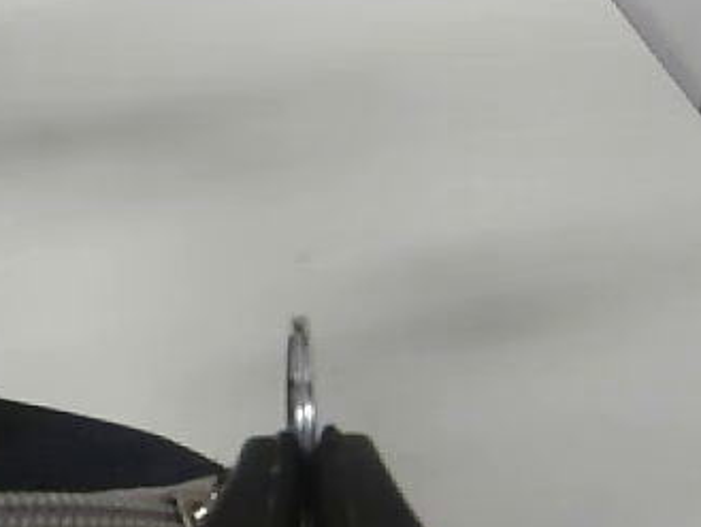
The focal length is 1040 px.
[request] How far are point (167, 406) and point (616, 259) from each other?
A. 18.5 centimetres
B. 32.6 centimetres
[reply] A.
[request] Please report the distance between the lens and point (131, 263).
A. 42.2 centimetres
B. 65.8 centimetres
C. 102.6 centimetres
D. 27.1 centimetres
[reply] A.
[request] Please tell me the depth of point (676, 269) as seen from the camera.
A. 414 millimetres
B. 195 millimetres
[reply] A.
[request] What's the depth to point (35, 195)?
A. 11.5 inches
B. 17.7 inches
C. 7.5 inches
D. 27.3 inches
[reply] B.
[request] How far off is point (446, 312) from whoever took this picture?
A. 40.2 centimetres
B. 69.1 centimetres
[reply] A.
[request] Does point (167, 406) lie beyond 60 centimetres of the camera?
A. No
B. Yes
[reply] A.
